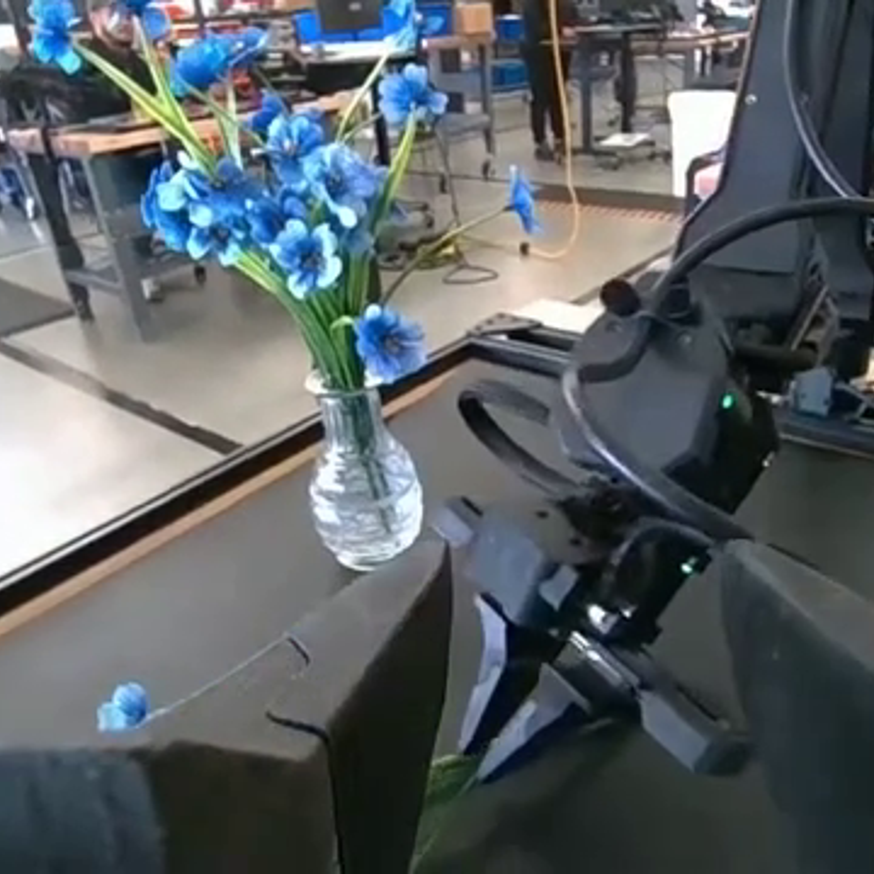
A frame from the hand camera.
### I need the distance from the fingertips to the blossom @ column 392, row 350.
266mm.

